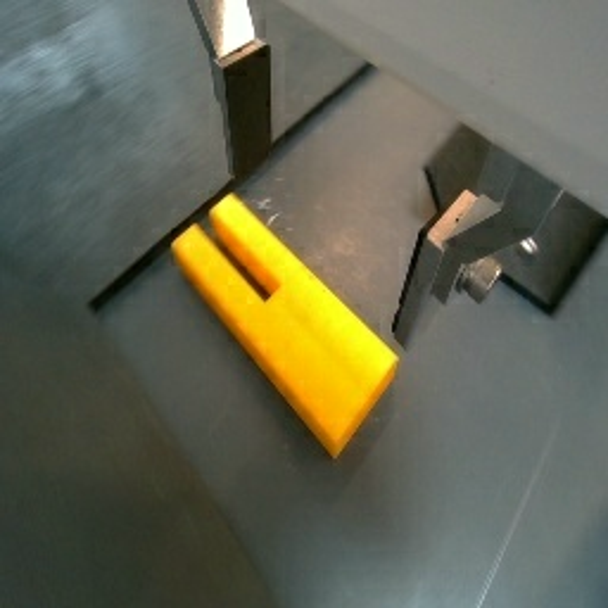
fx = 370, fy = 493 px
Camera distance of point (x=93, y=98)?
24.7 centimetres.
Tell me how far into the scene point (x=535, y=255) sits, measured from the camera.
25.1 centimetres.
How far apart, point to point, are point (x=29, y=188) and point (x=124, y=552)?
18.4 centimetres.
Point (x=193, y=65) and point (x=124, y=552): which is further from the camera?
Point (x=193, y=65).
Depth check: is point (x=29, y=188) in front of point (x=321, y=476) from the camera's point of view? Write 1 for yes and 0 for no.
0
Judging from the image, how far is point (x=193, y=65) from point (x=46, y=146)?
11.2 centimetres.
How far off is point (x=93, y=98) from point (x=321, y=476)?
23.4 centimetres.
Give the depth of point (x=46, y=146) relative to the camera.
23.4 centimetres.
